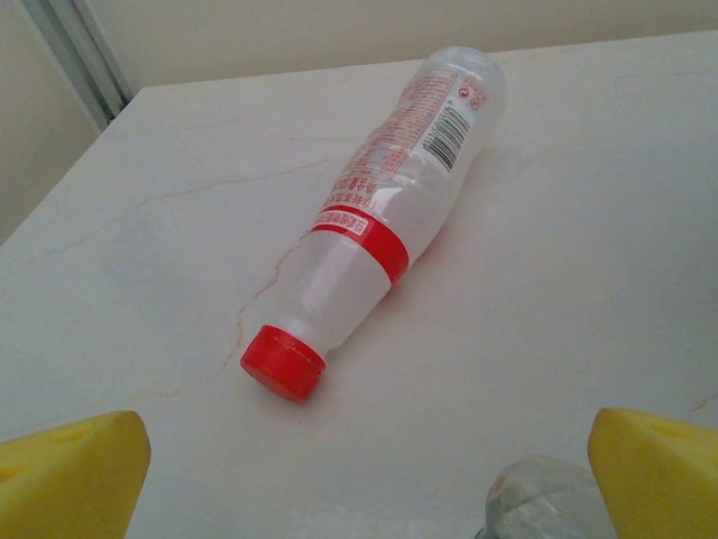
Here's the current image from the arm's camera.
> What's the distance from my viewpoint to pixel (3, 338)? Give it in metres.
0.229
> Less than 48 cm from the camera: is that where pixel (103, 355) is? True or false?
true
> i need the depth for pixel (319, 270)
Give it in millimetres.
182
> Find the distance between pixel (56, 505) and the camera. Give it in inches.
2.7
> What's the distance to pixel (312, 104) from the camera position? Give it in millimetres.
360
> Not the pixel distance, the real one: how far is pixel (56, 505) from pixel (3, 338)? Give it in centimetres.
21.1
